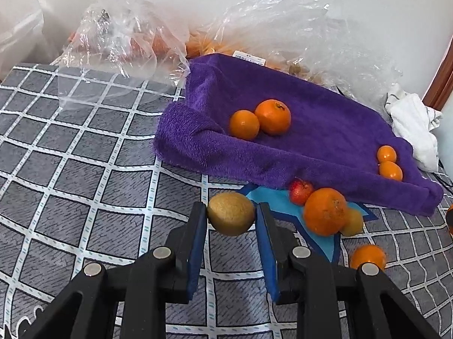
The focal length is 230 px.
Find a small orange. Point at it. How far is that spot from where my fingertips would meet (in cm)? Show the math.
Where the fingertips would meet: at (229, 210), depth ≈ 13.1 cm
Small orange: at (272, 112), depth ≈ 24.7 cm
Ahead = object depth - fingertip depth = 24.7 - 13.1 = 11.6 cm
Right of the fingertips ≈ 4.6 cm
Down from the fingertips ≈ -7.6 cm
Straight-line distance = √(ahead² + right² + down²) = √(11.6² + 4.6² + (-7.6)²) = 14.6 cm
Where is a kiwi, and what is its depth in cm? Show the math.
Pixel: (230, 212)
Opposite edges: (207, 213), (254, 213)
Size in the image = 254 - 207 = 47 px
True size ≈ 2.4 cm
Distance = focal length · true size / size in the image = 230 · 2.4 / 47 = 11.7 cm
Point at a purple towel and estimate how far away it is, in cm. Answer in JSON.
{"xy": [330, 144], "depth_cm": 29.5}
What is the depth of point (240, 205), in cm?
11.3
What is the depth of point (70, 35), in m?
0.395
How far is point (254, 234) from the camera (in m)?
0.163
